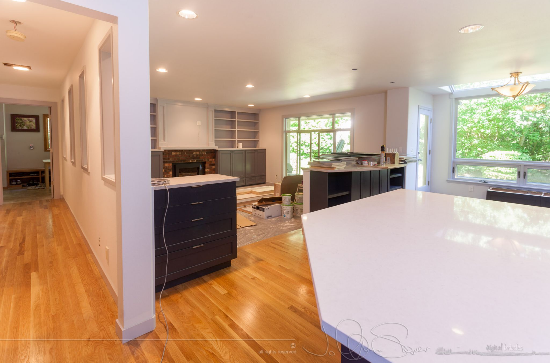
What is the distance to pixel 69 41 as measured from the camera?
3.27 meters

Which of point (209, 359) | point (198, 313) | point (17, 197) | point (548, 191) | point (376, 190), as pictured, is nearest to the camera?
point (209, 359)

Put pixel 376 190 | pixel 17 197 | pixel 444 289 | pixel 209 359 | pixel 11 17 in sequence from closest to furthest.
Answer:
pixel 444 289 < pixel 209 359 < pixel 11 17 < pixel 376 190 < pixel 17 197

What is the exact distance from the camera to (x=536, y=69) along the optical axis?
14.5 ft

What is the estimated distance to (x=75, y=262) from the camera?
10.1 ft

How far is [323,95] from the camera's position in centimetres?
674

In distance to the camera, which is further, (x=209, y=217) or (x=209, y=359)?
(x=209, y=217)

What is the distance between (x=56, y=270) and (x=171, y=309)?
1.51m

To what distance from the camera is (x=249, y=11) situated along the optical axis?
253 centimetres

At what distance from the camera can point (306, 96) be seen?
690cm

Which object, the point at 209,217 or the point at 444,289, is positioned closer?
the point at 444,289

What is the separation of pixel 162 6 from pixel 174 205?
164 cm

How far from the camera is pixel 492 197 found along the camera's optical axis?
5.46 meters

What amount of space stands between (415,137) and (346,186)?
2.83 metres

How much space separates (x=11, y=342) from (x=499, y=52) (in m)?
5.40

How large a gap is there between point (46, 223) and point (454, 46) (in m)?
6.09

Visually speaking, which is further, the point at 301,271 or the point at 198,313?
the point at 301,271

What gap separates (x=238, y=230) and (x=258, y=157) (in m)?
5.18

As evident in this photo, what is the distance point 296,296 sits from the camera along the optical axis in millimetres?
2432

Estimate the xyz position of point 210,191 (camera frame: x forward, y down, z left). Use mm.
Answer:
(2697, 89, 592)

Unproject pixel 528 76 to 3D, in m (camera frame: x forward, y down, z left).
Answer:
(5.27, -1.89, -4.55)

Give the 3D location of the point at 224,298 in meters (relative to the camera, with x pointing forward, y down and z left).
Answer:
(2.40, 0.95, 0.42)

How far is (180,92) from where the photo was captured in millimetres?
6492
